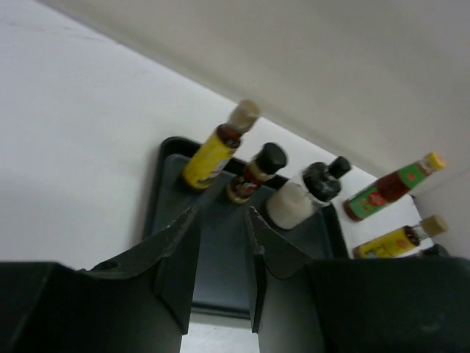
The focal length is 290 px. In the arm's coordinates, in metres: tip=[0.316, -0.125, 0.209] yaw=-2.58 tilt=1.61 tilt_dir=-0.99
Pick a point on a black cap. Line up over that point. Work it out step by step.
Black cap: at (272, 158)
Spot straight below the gripper: (116, 313)
Error right in the image ≈ 0.121 m
Error up in the image ≈ 0.180 m
Image right, in the arm's axes = (cos(yaw), sin(yaw)) = (cos(-2.58), sin(-2.58)) = (-0.846, -0.533)
Image up, in the arm's axes = (-sin(yaw), cos(yaw)) = (0.533, -0.846)
Move = error right × image right + error up × image up = 0.121 × (-0.846, -0.533) + 0.180 × (0.533, -0.846) = (-0.006, -0.217) m
Target = tip + move = (0.316, -0.125) + (-0.006, -0.217) = (0.310, -0.342) m
Length of the move = √((-0.006)² + (-0.217)²) = 0.217 m
Lined up to begin with (within 0.02 m)? 0.217 ≥ 0.02, so no
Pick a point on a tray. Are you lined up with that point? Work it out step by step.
Tray: at (221, 287)
Spot straight below the gripper: (116, 313)
Error right in the image ≈ 0.114 m
Error up in the image ≈ 0.048 m
Image right, in the arm's axes = (cos(yaw), sin(yaw)) = (cos(-2.58), sin(-2.58)) = (-0.846, -0.533)
Image up, in the arm's axes = (-sin(yaw), cos(yaw)) = (0.533, -0.846)
Move = error right × image right + error up × image up = 0.114 × (-0.846, -0.533) + 0.048 × (0.533, -0.846) = (-0.071, -0.101) m
Target = tip + move = (0.316, -0.125) + (-0.071, -0.101) = (0.245, -0.226) m
Length of the move = √((-0.071)² + (-0.101)²) = 0.123 m
Lined up (within 0.02 m)? 0.123 ≥ 0.02, so no
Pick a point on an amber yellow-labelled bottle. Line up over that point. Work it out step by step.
Amber yellow-labelled bottle: at (395, 243)
Spot straight below the gripper: (116, 313)
Error right in the image ≈ 0.393 m
Error up in the image ≈ 0.147 m
Image right, in the arm's axes = (cos(yaw), sin(yaw)) = (cos(-2.58), sin(-2.58)) = (-0.846, -0.533)
Image up, in the arm's axes = (-sin(yaw), cos(yaw)) = (0.533, -0.846)
Move = error right × image right + error up × image up = 0.393 × (-0.846, -0.533) + 0.147 × (0.533, -0.846) = (-0.254, -0.334) m
Target = tip + move = (0.316, -0.125) + (-0.254, -0.334) = (0.062, -0.459) m
Length of the move = √((-0.254)² + (-0.334)²) = 0.420 m
Lined up to begin with (within 0.02 m)? 0.420 ≥ 0.02, so no
